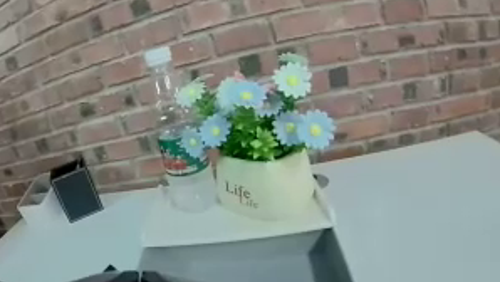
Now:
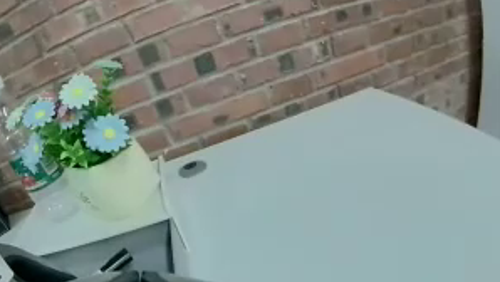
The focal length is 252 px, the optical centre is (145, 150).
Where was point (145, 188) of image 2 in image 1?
[306, 193]
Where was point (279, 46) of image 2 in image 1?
[406, 73]
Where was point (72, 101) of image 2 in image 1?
[286, 90]
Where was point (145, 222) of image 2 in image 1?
[300, 228]
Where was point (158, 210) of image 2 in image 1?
[318, 218]
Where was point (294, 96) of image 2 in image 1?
[410, 126]
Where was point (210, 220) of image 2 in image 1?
[345, 235]
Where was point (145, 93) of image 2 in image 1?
hidden
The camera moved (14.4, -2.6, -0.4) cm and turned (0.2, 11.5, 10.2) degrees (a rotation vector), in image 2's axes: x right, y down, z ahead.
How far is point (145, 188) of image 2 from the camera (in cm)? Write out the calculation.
In image 1: (306, 193)
Lens distortion: too large to triangulate
Depth by eye ≈ 31.6 cm
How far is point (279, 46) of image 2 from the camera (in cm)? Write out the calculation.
In image 1: (406, 73)
Lens distortion: too large to triangulate
Depth by eye ≈ 48.4 cm
